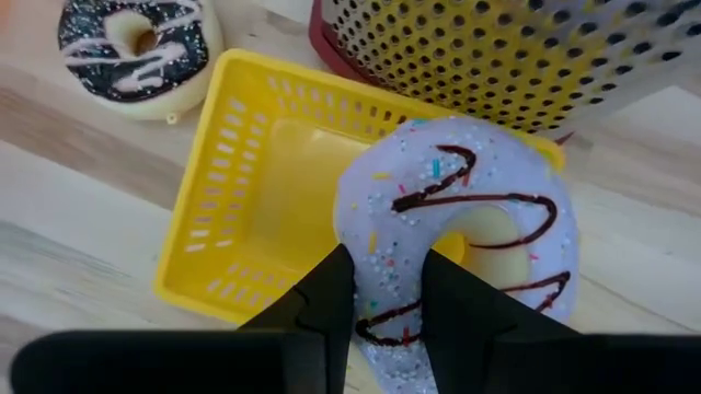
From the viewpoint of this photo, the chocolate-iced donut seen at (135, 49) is 19.1 centimetres away.
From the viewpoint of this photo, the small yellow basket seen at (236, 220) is 19.4 centimetres away.
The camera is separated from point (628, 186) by 20.5 centimetres.
